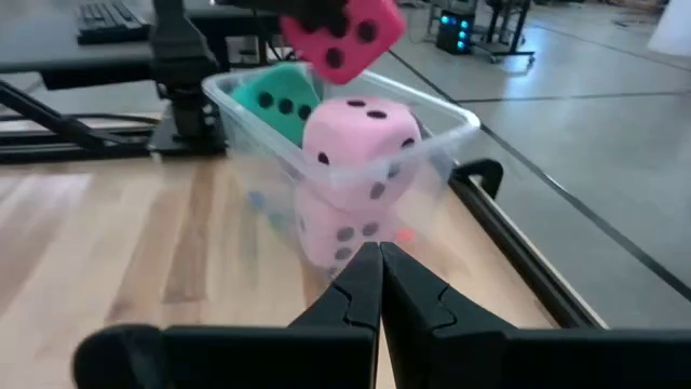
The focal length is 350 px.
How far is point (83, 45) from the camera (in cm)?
78.3
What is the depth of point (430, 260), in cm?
38.1
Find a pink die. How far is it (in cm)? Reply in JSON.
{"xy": [341, 50], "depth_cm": 27.7}
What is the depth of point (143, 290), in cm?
33.4
